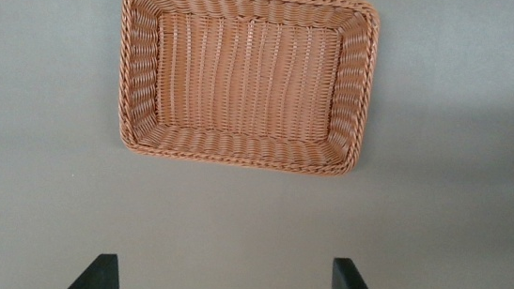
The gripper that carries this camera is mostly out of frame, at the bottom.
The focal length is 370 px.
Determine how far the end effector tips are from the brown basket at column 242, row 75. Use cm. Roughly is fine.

Approximately 42 centimeters

